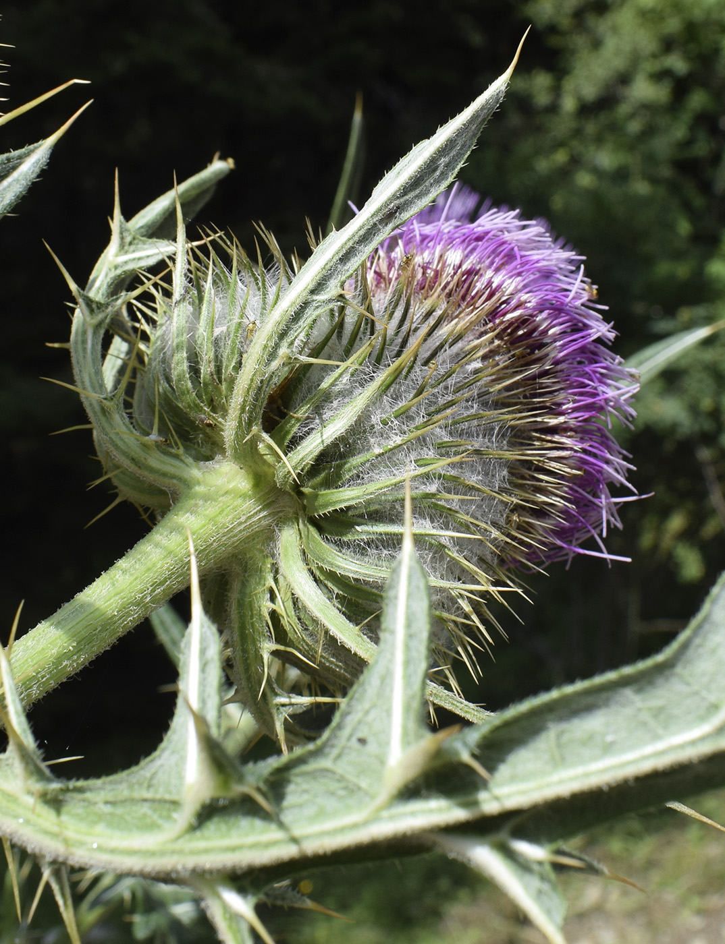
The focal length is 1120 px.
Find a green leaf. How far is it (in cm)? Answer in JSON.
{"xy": [351, 253], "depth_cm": 10.0}
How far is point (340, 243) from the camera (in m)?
0.10
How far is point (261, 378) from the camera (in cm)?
10.4
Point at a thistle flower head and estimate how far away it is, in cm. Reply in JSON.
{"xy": [383, 417], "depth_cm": 11.3}
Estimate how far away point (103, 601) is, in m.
0.10
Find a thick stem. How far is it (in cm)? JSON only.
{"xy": [150, 574], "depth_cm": 10.5}
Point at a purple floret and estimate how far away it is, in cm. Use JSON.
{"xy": [533, 360], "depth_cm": 12.9}
